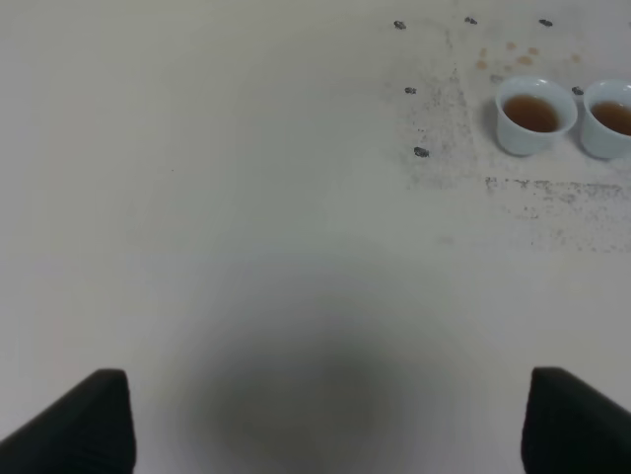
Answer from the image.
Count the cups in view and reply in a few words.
Two cups
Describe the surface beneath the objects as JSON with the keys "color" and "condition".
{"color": "off-white", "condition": "marked with dark scuffs and spots"}
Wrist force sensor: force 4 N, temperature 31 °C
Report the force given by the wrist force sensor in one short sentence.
The wrist force sensor reads 4 N.
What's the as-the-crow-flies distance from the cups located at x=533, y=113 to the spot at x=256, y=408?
31.6cm
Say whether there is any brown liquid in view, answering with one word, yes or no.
Yes
